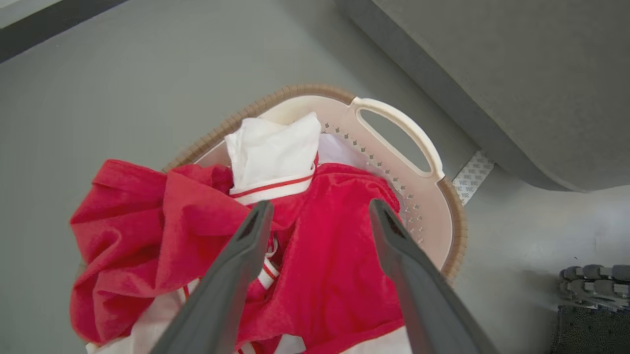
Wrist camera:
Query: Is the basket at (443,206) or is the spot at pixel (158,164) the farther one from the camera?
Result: The spot at pixel (158,164) sits farther back.
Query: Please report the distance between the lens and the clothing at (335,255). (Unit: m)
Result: 0.232 m from the camera.
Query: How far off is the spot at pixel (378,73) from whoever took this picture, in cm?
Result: Close to 44.7 cm.
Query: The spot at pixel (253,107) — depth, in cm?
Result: Maybe 22.4 cm.
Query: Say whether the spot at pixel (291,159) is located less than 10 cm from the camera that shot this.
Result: no
